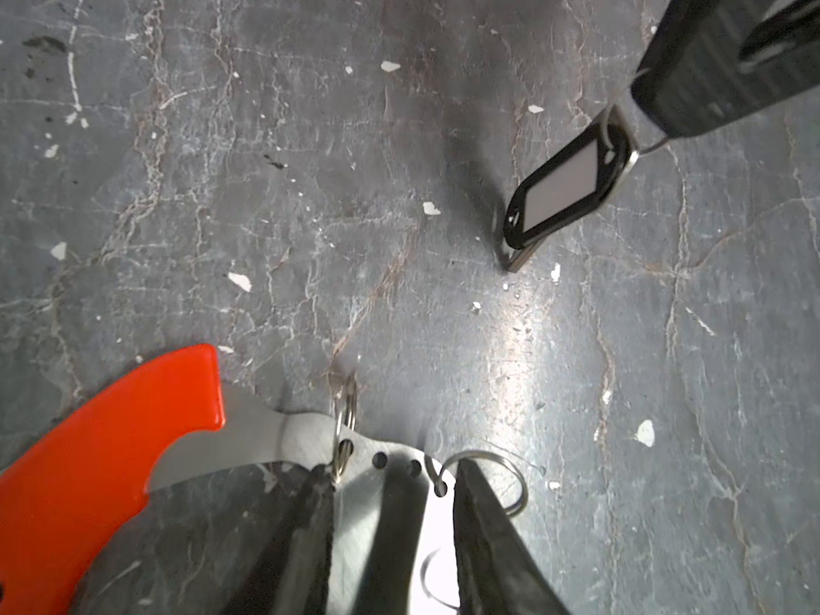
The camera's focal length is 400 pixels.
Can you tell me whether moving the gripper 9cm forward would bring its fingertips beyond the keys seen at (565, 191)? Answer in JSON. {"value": true}
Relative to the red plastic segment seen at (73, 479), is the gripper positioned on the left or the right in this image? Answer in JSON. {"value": "right"}
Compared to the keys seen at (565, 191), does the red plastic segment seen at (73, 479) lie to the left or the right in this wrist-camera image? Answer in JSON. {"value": "left"}
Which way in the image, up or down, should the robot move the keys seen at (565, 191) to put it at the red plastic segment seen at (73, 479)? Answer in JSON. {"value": "down"}
